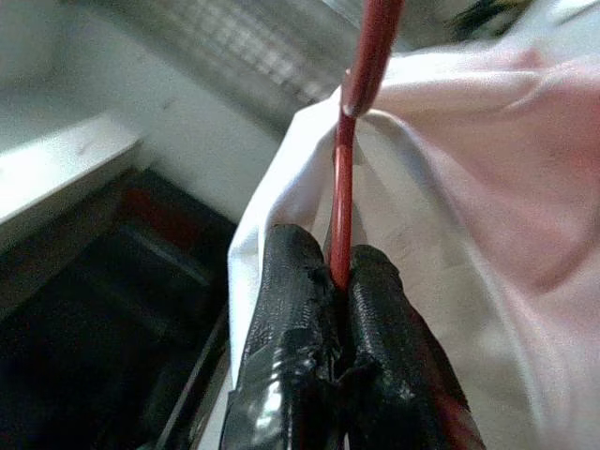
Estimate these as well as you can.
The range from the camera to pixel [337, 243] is 3.1 inches.
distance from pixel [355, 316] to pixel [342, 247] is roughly 0.6 inches
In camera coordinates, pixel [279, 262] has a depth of 3.0 inches.
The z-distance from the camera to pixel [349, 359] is 2.5 inches.
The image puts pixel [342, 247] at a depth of 3.1 inches.
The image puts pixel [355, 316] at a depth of 2.6 inches.
